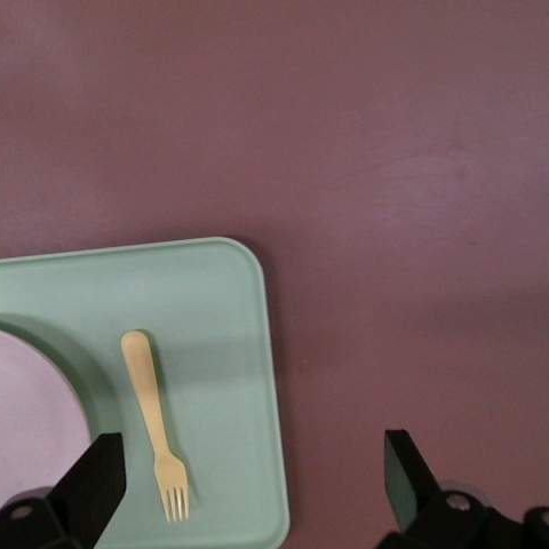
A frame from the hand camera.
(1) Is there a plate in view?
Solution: Yes
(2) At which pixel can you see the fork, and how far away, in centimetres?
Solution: (156, 424), 35.3 centimeters
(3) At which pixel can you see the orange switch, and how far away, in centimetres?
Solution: I can't tell, because I don't see any orange switch.
